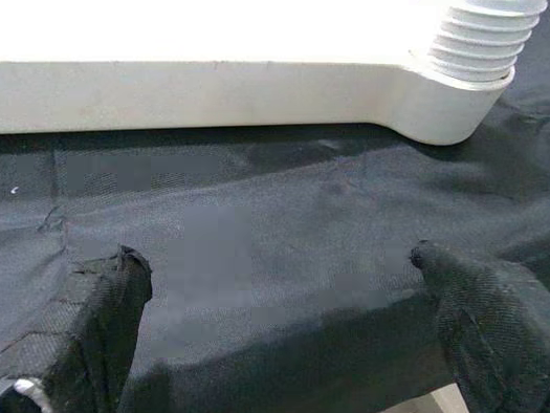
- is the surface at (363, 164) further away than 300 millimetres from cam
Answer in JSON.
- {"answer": false}
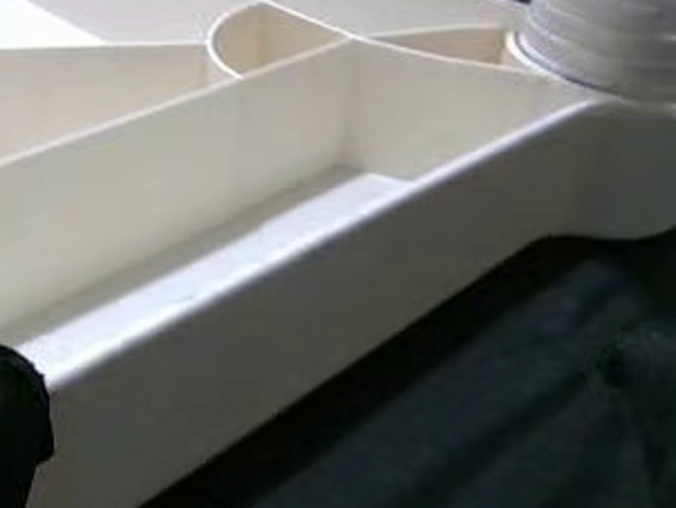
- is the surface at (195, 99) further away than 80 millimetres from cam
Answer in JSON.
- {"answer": true}
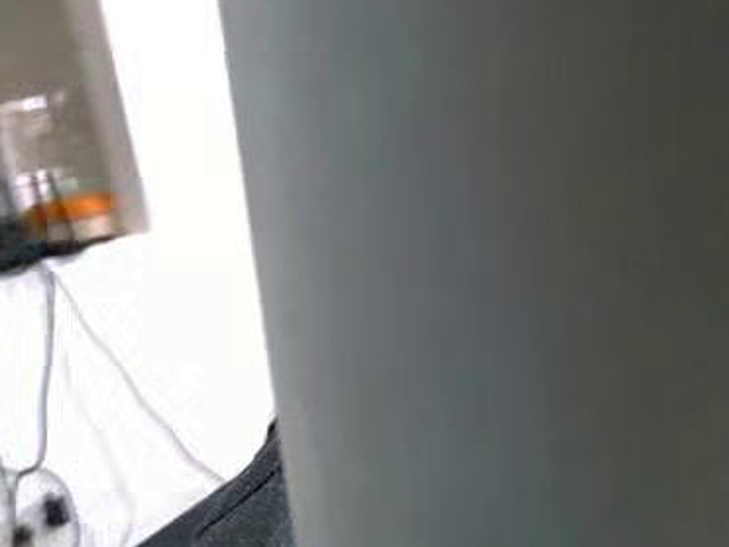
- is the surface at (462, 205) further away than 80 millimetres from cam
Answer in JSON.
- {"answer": false}
